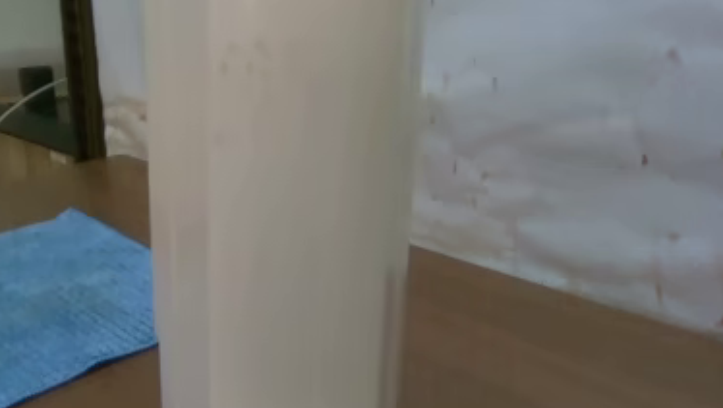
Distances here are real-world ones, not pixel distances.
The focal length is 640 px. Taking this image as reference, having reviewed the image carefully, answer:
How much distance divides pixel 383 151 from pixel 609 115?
0.46 m

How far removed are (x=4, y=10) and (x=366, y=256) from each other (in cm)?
176.0

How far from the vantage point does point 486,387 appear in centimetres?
39.7

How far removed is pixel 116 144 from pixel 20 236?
367 mm

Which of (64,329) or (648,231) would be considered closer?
(64,329)

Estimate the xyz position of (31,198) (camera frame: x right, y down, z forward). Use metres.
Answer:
(-0.395, -0.009, 0.716)

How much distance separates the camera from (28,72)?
4.151ft

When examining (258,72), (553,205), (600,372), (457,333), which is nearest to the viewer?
(258,72)

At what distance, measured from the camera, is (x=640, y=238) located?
0.48 meters

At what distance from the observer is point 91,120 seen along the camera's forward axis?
952 mm

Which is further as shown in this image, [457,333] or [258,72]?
[457,333]

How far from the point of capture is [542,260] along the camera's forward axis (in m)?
0.53

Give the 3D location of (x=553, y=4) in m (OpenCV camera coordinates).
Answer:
(0.136, -0.142, 0.494)

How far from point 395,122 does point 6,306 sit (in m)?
0.49

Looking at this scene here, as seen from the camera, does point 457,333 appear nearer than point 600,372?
No

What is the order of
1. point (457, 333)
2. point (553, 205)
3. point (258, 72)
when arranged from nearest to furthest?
point (258, 72)
point (457, 333)
point (553, 205)

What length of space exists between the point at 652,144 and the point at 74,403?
418mm

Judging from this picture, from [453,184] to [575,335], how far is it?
171mm

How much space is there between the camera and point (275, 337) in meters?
0.06

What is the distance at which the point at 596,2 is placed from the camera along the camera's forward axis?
0.48 metres

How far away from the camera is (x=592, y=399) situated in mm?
390

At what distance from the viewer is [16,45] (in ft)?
5.06

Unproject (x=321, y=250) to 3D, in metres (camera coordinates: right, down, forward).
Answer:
(-0.004, 0.005, 0.062)
